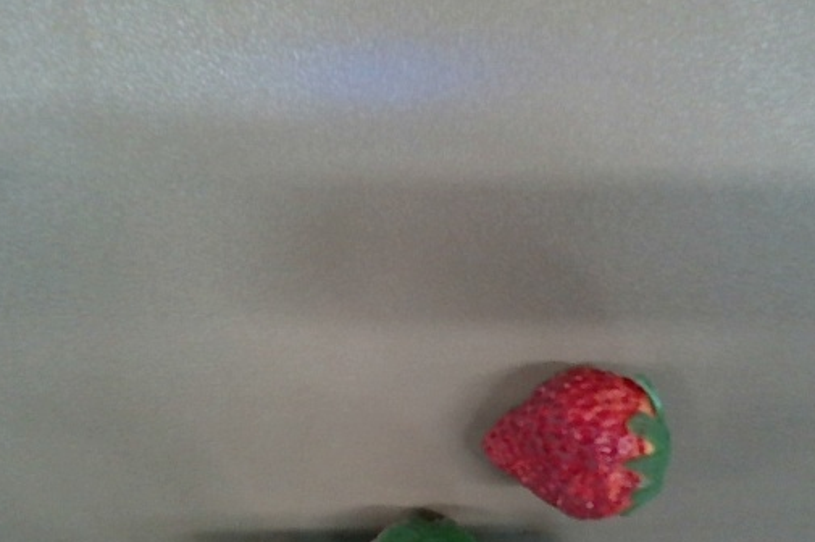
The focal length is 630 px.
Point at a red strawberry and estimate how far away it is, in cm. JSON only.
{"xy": [585, 442], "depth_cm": 12.2}
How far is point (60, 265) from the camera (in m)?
0.127
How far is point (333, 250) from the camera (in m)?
0.130
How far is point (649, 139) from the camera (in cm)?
12.8
